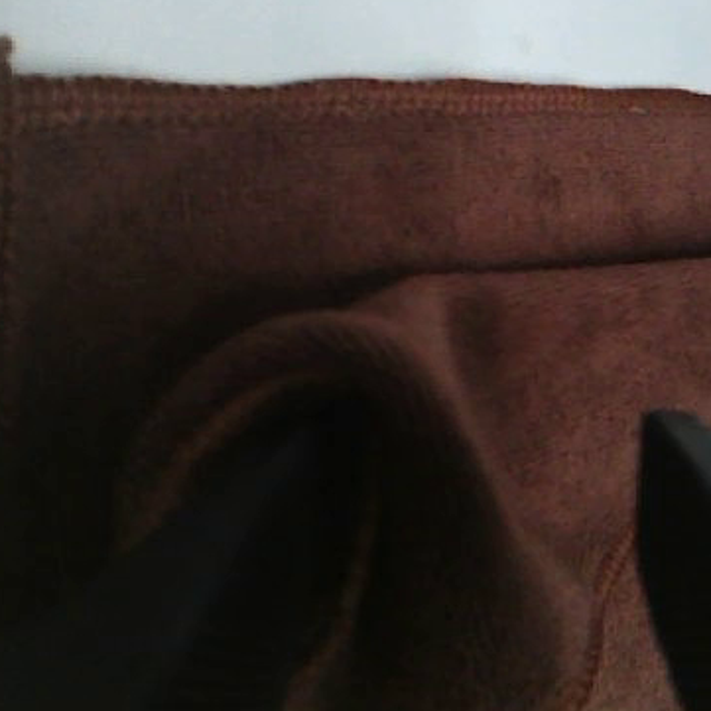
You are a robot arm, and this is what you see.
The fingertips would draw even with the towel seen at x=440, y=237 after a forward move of 5 cm.
